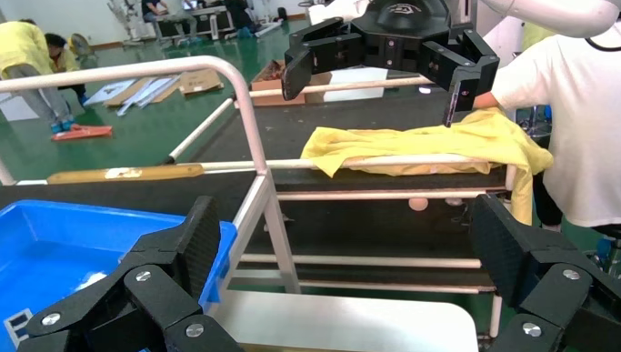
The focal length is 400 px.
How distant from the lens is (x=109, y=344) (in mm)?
99

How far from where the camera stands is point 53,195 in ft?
2.683

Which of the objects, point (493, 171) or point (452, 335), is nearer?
point (452, 335)

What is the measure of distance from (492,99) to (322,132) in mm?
752

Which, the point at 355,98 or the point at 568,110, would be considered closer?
the point at 568,110

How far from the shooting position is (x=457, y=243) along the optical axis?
56.52 inches

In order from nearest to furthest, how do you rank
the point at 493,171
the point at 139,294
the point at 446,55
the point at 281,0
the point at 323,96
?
the point at 139,294 → the point at 446,55 → the point at 493,171 → the point at 323,96 → the point at 281,0

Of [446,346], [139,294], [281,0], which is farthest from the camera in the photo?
[281,0]

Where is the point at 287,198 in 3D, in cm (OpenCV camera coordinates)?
(-6.9, 7.0, 120.9)

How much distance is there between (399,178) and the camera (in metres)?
1.147

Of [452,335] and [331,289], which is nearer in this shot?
[452,335]

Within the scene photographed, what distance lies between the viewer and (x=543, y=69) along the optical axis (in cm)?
139.4

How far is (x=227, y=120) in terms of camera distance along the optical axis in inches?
69.48

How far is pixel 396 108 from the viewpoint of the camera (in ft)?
5.289

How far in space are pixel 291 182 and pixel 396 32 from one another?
2.925 feet

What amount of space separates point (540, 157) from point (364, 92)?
2.784 ft

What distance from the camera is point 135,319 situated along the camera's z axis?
4.01 inches

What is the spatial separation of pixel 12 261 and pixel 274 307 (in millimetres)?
430

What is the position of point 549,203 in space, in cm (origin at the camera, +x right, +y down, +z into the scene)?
(100.2, 11.5, 162.0)

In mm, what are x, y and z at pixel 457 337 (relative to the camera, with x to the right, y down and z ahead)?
(261, 287, 683)

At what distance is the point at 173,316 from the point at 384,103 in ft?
5.442

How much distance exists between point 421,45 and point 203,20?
6.579 m

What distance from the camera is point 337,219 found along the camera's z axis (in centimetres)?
156.3
